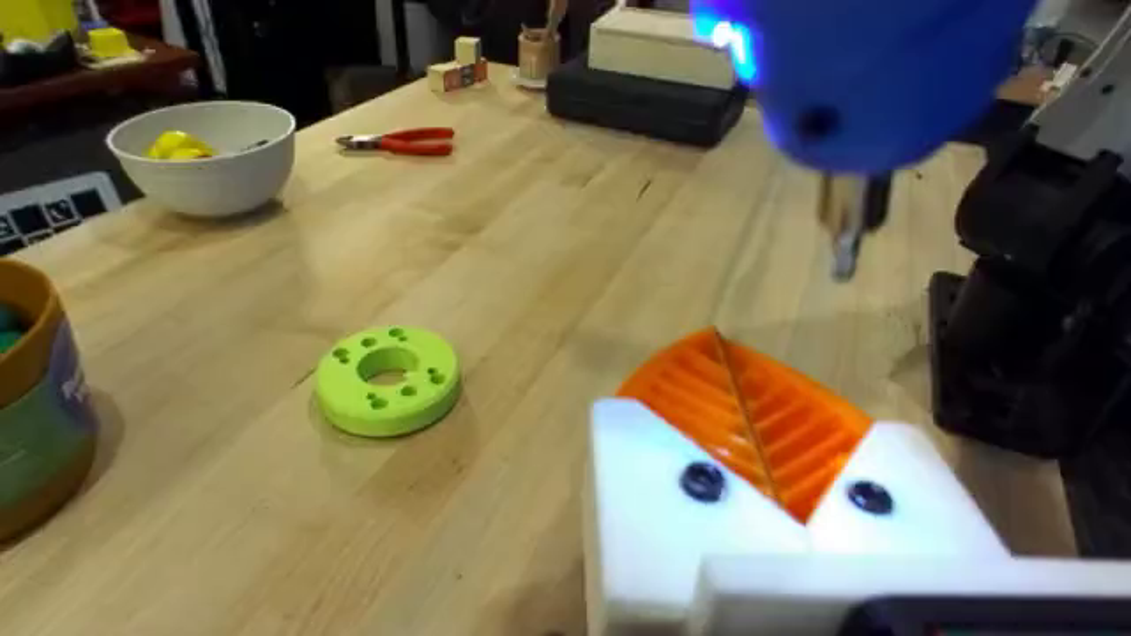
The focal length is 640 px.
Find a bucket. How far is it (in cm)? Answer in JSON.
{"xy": [32, 398], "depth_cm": 29.7}
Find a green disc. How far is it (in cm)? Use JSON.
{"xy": [389, 380], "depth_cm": 41.9}
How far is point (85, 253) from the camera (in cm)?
53.9
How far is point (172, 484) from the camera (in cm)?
35.0
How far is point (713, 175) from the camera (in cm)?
72.3
